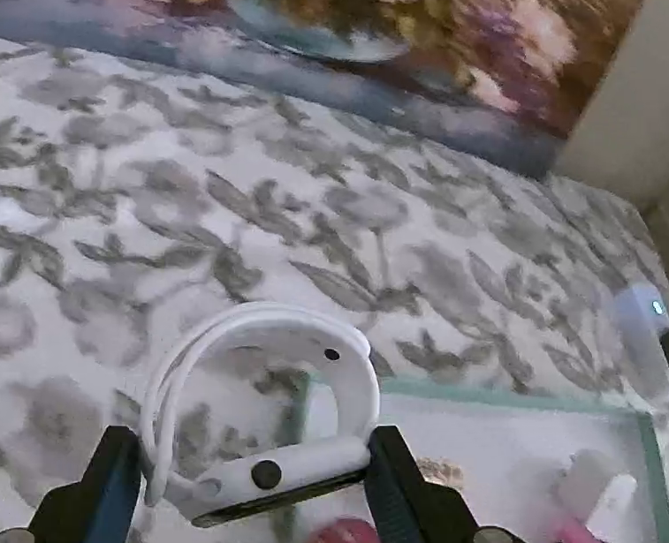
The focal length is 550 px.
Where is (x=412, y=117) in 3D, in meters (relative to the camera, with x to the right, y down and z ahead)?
(0.077, -0.147, 0.504)

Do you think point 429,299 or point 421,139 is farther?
point 421,139

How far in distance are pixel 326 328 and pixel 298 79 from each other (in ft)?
1.298

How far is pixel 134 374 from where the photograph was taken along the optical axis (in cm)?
27.8

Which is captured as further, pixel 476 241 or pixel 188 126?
pixel 476 241

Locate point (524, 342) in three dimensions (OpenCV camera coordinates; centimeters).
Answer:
(14.9, 5.3, 40.3)

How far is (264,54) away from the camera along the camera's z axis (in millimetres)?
455

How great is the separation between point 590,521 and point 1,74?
55.8 cm

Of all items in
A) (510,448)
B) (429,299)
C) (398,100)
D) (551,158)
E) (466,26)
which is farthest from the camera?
(551,158)

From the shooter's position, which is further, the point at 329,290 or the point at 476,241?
the point at 476,241

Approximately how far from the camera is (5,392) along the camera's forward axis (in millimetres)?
243

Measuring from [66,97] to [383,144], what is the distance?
0.919 feet

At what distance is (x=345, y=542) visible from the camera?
0.230m

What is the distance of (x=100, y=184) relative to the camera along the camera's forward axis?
346 millimetres

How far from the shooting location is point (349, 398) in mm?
125

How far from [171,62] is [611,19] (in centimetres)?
41.6

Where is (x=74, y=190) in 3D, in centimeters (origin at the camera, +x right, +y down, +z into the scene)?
(-17.4, -5.7, 33.5)

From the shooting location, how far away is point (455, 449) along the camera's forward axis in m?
0.320

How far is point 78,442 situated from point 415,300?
243 millimetres

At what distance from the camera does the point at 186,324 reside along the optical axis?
30.8cm

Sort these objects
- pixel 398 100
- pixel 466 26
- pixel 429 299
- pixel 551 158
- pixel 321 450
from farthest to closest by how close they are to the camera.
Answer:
pixel 551 158 > pixel 398 100 > pixel 466 26 > pixel 429 299 > pixel 321 450

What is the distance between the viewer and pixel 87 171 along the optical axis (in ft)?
1.145

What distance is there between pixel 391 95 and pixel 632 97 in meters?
0.318
